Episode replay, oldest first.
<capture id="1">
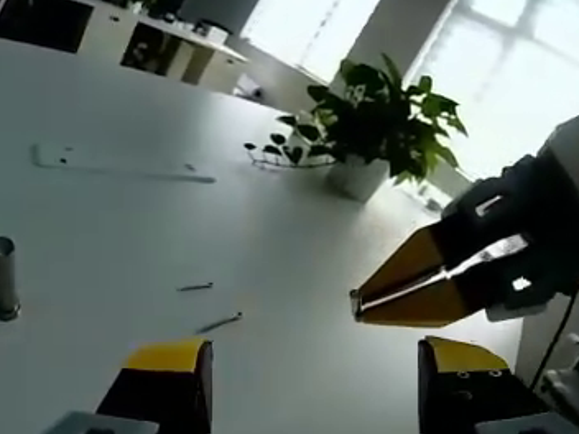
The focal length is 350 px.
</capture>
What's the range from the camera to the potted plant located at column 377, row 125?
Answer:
Around 76.7cm.
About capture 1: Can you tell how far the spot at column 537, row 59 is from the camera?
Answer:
It's about 186.3cm away.
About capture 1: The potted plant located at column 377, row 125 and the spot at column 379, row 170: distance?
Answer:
Straight line: 11.0cm.
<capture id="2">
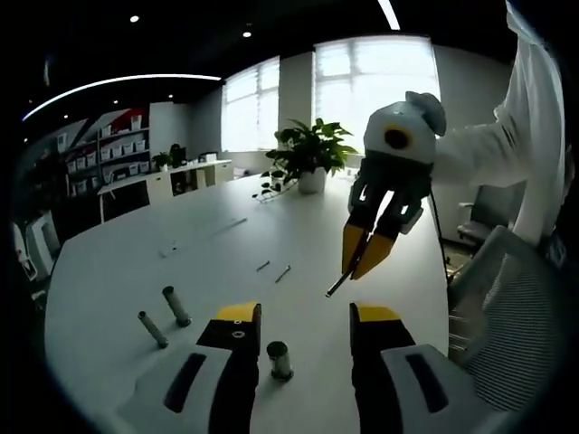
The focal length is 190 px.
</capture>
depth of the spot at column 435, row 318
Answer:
The depth is 22.3cm.
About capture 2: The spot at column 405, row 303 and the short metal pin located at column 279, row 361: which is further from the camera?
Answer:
The spot at column 405, row 303 is deeper.
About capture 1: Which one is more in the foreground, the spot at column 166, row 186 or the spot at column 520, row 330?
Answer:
The spot at column 166, row 186.
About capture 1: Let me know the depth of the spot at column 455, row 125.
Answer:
Looks like 73.6cm.
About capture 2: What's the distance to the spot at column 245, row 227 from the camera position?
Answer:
Approximately 53.9cm.
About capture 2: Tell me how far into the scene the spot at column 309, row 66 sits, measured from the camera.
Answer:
It's roughly 220.6cm from the lens.
